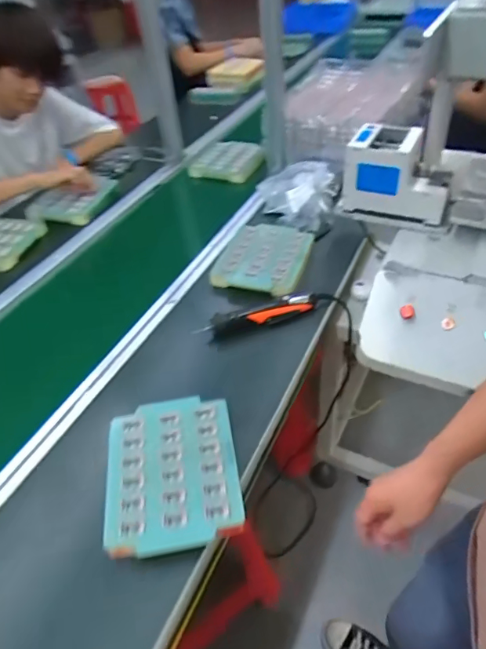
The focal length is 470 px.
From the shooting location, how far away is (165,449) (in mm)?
682

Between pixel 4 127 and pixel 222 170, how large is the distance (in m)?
0.629

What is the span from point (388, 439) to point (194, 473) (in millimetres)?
812

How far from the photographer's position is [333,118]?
1.285 m

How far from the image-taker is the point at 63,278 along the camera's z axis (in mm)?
1137

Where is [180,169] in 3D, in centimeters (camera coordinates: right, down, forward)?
(-18.9, -46.8, 141.9)

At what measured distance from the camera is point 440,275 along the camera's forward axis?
0.841 meters

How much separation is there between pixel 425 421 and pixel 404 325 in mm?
577

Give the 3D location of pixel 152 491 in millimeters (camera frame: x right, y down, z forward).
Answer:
(-123, 226, 636)

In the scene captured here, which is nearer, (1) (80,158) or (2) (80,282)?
(2) (80,282)

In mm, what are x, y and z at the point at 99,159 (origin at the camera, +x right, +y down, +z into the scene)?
(-462, -529, 1507)

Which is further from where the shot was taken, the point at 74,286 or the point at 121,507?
the point at 74,286

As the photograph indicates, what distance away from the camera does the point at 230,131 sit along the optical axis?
1726 millimetres

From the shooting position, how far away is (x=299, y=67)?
6.835ft

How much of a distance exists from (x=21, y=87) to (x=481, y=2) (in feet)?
3.544

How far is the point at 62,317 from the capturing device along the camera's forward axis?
1151mm

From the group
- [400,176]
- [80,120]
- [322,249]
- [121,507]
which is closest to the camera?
[121,507]

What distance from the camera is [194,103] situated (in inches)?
69.44

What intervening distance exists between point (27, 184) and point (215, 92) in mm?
972

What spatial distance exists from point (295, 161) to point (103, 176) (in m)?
0.546

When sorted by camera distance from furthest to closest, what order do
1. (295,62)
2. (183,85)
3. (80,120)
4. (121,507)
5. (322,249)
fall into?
(295,62) → (183,85) → (80,120) → (322,249) → (121,507)

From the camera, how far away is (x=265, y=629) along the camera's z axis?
3.804ft

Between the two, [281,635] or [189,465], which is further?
[281,635]
